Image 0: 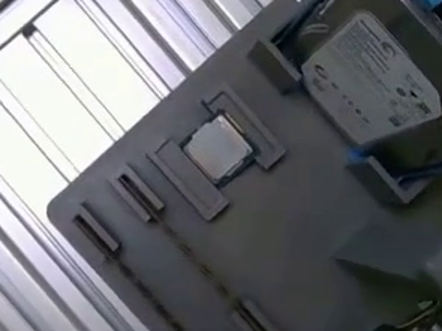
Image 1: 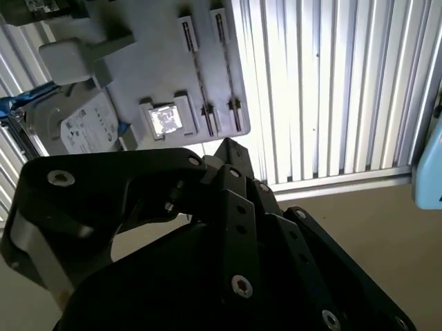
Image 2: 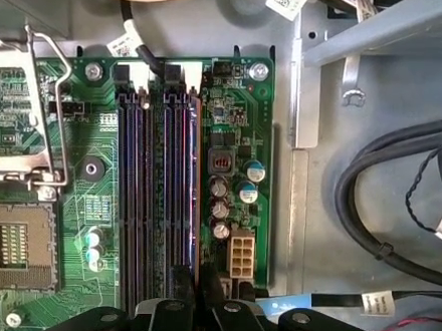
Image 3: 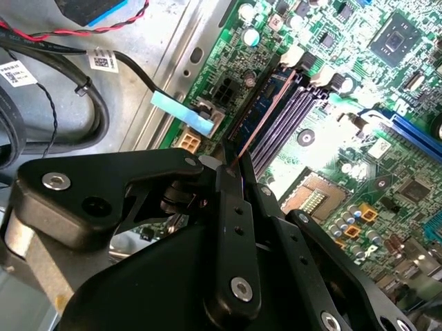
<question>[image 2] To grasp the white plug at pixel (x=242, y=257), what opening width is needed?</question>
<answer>0.011 m</answer>
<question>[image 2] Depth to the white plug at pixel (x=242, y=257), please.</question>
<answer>0.170 m</answer>
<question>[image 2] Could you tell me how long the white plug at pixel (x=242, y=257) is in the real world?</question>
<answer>0.022 m</answer>
